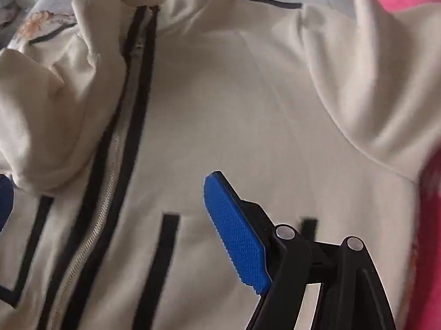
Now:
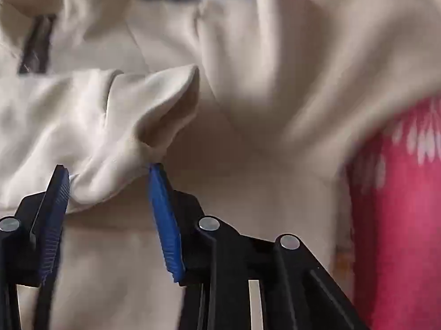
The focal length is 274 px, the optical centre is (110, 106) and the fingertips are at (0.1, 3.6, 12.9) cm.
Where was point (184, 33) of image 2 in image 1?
[289, 37]
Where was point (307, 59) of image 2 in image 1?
[396, 73]
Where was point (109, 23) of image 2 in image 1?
[215, 19]
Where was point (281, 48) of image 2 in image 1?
[377, 61]
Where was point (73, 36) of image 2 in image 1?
[180, 28]
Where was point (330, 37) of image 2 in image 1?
[413, 54]
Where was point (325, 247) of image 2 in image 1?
[405, 240]
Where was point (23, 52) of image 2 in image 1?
[125, 40]
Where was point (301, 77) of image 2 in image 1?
[391, 89]
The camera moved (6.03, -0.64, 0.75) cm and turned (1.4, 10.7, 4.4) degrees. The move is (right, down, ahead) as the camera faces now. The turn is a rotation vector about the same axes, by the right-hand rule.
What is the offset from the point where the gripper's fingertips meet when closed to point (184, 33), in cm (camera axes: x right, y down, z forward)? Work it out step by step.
Same point in image 1: (289, 37)
Lens distortion: too large to triangulate
Depth by eye: about 26.6 cm
Right of the camera: about 7.6 cm
Down from the camera: about -7.5 cm
Offset = (right, down, depth) - fingertips = (7.6, -7.5, 26.6) - (0.1, 3.6, 12.9) = (7.5, -11.1, 13.7) cm
Is that point where the fingertips would close? no
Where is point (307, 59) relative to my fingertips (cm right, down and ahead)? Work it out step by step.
Same point in image 1: (396, 73)
Lens distortion: too large to triangulate
Depth by eye: about 16.7 cm
Right of the camera: about 15.0 cm
Down from the camera: about -3.6 cm
Offset = (right, down, depth) - fingertips = (15.0, -3.6, 16.7) - (0.1, 3.6, 12.9) = (14.9, -7.2, 3.8) cm
Is that point where the fingertips would close? no
